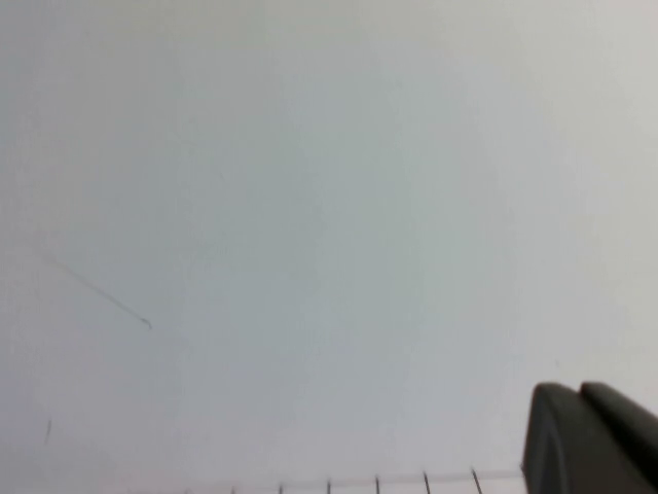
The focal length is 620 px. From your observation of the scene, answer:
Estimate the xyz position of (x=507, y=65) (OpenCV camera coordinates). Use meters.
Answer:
(0.141, -0.153, 0.493)

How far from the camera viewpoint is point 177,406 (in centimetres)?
60.4

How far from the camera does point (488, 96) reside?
0.501 meters

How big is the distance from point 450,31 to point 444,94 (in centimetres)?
4.7

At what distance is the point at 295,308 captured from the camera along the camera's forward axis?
57.0 cm

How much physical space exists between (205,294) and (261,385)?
104 mm

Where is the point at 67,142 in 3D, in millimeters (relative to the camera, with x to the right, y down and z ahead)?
(-214, -97, 518)

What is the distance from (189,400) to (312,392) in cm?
11.8

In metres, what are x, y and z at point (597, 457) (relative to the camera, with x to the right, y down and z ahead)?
(0.038, 0.027, 0.088)

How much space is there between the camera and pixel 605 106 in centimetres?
50.5

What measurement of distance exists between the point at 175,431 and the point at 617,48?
515mm

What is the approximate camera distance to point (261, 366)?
59.0 cm

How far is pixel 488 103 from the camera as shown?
0.504 m

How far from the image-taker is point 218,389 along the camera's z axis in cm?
59.8

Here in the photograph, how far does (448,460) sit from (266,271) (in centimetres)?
26.4

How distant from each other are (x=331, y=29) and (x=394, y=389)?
12.87 inches

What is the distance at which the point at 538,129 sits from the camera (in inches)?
20.15

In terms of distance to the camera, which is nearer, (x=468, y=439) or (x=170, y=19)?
(x=170, y=19)

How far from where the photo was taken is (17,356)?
58.7 centimetres

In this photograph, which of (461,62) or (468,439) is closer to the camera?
(461,62)
